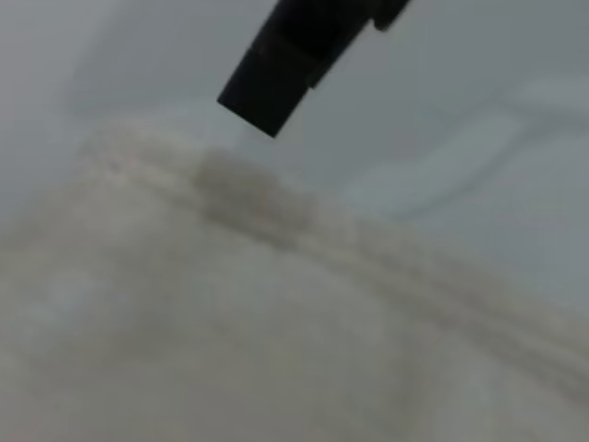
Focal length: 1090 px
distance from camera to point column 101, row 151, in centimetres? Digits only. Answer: 35.9
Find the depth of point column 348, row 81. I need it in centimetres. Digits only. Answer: 38.0
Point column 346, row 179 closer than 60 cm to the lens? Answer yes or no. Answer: Yes.
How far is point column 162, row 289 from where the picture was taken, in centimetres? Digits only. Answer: 31.2
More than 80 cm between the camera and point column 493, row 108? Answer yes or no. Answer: No.
